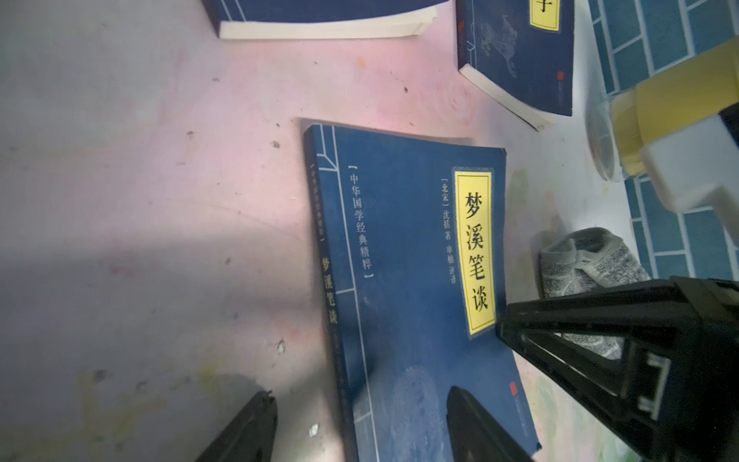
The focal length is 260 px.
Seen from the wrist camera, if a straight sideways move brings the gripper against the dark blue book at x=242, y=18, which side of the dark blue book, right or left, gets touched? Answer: right
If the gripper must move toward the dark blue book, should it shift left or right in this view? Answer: left
